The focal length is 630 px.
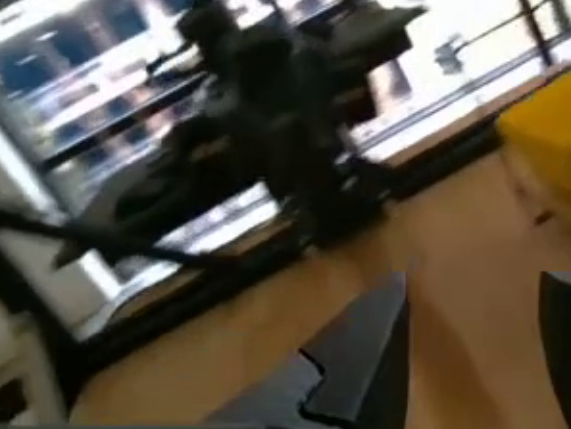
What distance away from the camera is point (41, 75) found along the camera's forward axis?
356.6 cm

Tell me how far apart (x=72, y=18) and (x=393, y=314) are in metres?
3.730

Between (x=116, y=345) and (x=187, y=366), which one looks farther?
(x=116, y=345)

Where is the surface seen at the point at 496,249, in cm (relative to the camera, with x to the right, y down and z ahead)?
(19.3, 3.3, 55.1)

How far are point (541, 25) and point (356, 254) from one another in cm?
296.7

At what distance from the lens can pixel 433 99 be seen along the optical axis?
3.523 m

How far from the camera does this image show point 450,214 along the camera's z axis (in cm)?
65.9

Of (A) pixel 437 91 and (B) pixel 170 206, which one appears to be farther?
(A) pixel 437 91

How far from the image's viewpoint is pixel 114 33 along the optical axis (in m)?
3.532

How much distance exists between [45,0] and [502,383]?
3552mm

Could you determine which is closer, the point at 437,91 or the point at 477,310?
the point at 477,310

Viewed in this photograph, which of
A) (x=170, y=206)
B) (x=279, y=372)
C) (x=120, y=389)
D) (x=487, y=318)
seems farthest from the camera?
(x=170, y=206)

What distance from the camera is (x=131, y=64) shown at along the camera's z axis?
3584 millimetres

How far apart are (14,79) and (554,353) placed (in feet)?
12.509

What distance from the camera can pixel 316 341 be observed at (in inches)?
3.14

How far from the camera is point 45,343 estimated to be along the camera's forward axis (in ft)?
2.591

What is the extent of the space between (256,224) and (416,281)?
15.83 inches

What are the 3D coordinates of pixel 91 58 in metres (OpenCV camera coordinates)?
(-1.001, -0.829, 3.561)

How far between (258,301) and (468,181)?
276 mm

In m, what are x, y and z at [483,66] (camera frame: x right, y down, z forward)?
(1.171, -0.882, 3.551)

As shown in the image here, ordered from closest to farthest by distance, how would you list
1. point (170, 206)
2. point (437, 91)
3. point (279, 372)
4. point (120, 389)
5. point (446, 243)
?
1. point (279, 372)
2. point (446, 243)
3. point (120, 389)
4. point (170, 206)
5. point (437, 91)

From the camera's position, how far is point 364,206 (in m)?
0.752

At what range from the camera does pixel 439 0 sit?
3.506 meters
